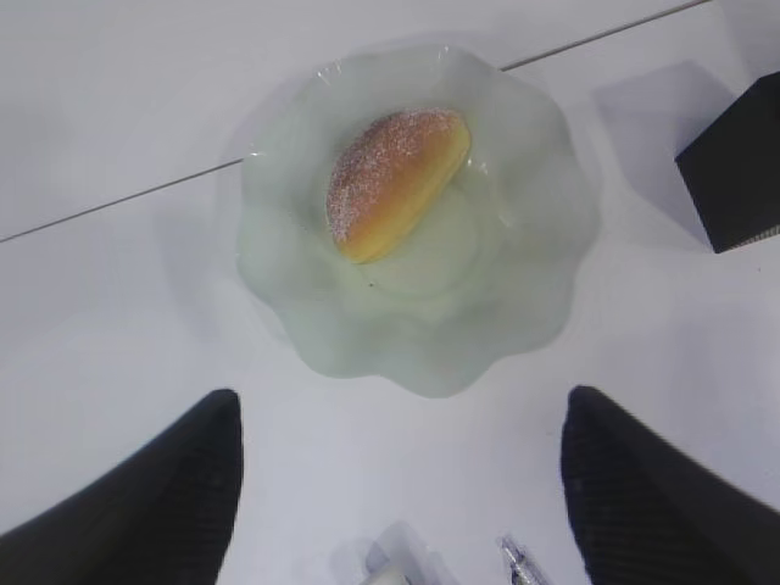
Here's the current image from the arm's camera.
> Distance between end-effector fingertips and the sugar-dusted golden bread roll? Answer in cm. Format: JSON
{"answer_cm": 25.1}
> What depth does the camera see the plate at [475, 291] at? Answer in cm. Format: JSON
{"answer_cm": 40.2}
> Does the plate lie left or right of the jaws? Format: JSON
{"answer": "right"}
